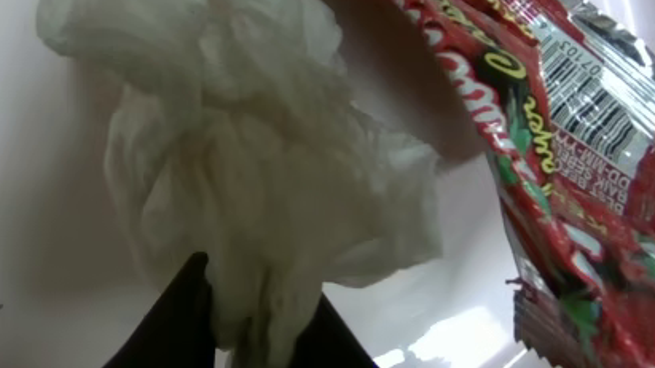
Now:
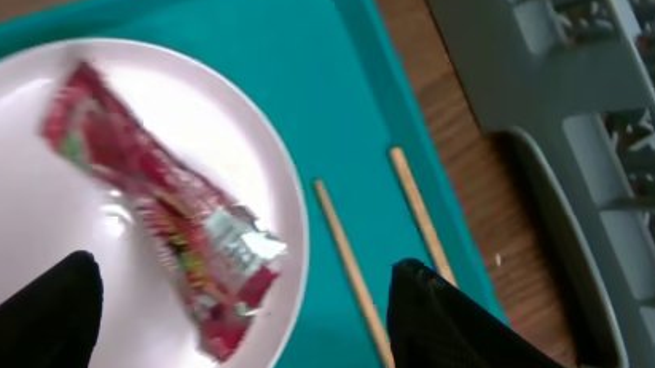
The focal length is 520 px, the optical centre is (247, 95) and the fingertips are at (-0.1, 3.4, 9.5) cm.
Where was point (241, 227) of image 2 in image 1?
[592, 59]
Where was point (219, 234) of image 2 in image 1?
[546, 75]
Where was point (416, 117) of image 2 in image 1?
out of view
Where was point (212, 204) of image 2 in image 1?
[524, 10]
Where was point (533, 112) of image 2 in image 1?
out of view
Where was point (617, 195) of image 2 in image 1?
out of view
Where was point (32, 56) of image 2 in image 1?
out of view
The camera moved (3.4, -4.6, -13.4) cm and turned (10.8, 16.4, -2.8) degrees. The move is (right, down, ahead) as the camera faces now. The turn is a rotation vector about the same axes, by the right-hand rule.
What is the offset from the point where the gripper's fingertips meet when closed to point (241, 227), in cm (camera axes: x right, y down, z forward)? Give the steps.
Same point in image 1: (592, 59)
Lens distortion: small
With the camera's turn undone = (592, 59) rotated by (-10.8, -16.4, 2.8) degrees = (408, 168)
Parallax in x = 408 − 241 = 167 px
Pixels from centre = 408 − 247 = 161 px
Depth = (focal length × move right − pixels from centre × move ahead) / parallax = (520 × 3.4 − 161 × (-13.4)) / 167 = (1768 − (-2157.4)) / 167 = 3925.4 / 167 = 23.5 cm
Right of the camera = (x − centre x) × depth / focal length = (241 − 247) × 23.5 / 520 = -0.3 cm
Down from the camera = (y − centre y) × depth / focal length = (227 − 95) × 23.5 / 520 = 6.0 cm
Offset = (right, down, depth) − fingertips = (-0.3, 6.0, 23.5) − (-0.1, 3.4, 9.5) = (-0.2, 2.6, 14.0) cm
Is that point where the fingertips would close? no
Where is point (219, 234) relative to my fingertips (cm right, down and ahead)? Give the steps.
Same point in image 1: (546, 75)
Lens distortion: small
With the camera's turn undone = (546, 75) rotated by (-10.8, -16.4, 2.8) degrees = (372, 181)
Parallax in x = 372 − 219 = 153 px
Pixels from centre = 372 − 247 = 125 px
Depth = (focal length × move right − pixels from centre × move ahead) / parallax = (520 × 3.4 − 125 × (-13.4)) / 153 = (1768 − (-1675)) / 153 = 3443 / 153 = 22.5 cm
Right of the camera = (x − centre x) × depth / focal length = (219 − 247) × 22.5 / 520 = -1.2 cm
Down from the camera = (y − centre y) × depth / focal length = (234 − 95) × 22.5 / 520 = 6.0 cm
Offset = (right, down, depth) − fingertips = (-1.2, 6.0, 22.5) − (-0.1, 3.4, 9.5) = (-1.1, 2.6, 13.0) cm
Is that point where the fingertips would close? no
